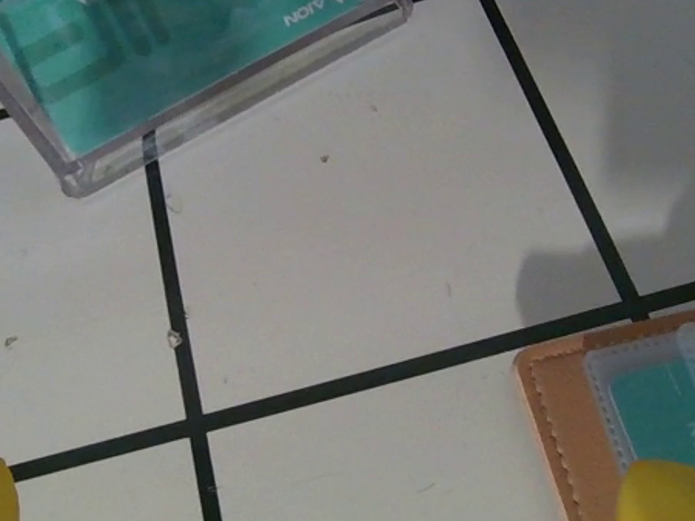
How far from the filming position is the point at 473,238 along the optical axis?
0.145m

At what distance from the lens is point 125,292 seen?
0.474 ft

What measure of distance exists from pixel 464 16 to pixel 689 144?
0.216 ft

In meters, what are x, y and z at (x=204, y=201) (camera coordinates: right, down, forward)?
(-0.036, -0.015, 0.153)

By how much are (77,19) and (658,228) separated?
139 mm

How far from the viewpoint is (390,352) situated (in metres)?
0.136

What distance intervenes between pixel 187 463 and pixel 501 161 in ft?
0.334

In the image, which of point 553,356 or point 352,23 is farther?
point 352,23

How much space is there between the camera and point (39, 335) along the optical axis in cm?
14.2

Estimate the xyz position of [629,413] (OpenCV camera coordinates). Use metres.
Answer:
(0.056, 0.031, 0.125)

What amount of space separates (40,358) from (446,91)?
0.121 metres

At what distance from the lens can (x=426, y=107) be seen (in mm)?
159

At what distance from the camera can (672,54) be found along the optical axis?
0.161 m

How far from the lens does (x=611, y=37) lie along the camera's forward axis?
0.164 metres

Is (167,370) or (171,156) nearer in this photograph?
(167,370)

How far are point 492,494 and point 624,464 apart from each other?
0.026 metres

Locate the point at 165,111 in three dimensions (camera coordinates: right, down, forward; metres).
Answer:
(-0.046, -0.038, 0.153)

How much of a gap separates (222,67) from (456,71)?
0.200 feet

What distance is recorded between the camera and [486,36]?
0.547 feet

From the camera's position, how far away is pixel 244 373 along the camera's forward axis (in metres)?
0.136

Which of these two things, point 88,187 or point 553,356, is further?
point 88,187
